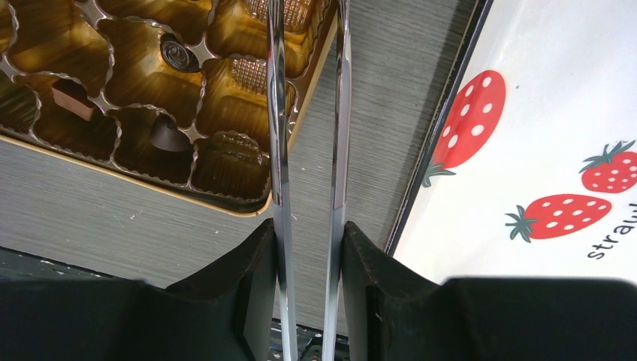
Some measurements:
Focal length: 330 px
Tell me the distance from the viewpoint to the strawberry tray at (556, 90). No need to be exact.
18 cm

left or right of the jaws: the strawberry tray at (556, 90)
Right

